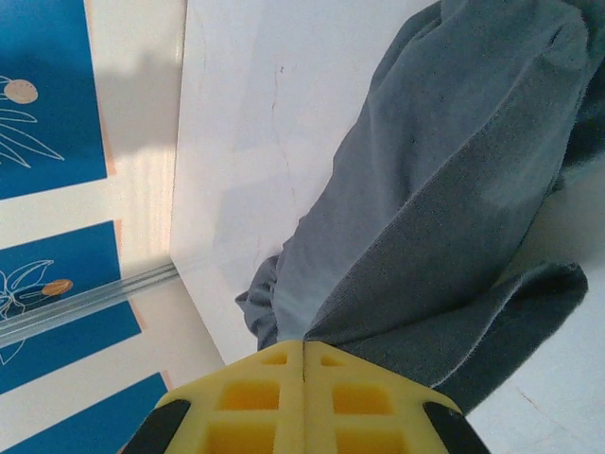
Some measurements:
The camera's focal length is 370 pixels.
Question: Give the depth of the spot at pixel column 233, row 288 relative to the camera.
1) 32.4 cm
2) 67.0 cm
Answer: 2

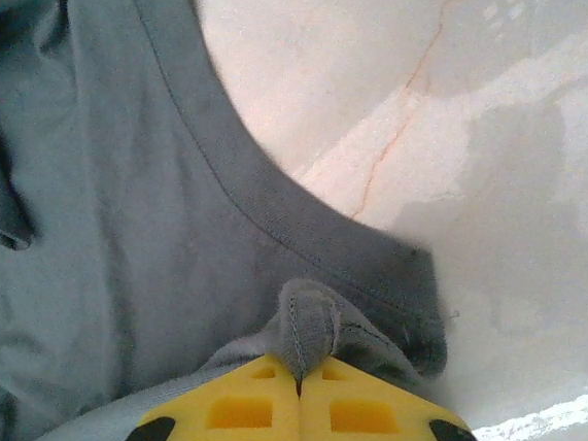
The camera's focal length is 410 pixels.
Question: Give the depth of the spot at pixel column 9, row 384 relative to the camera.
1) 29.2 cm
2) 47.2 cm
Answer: 1

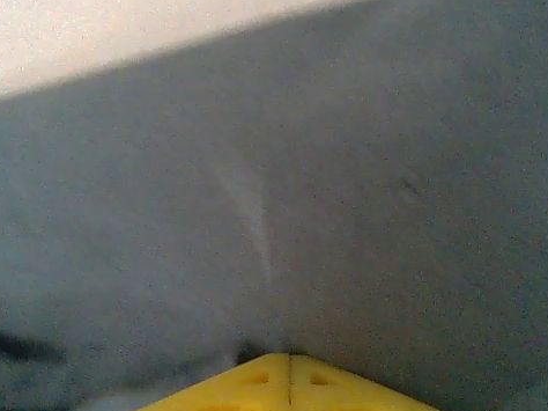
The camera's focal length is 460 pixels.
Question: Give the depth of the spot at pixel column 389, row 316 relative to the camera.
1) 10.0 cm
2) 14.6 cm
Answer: 1

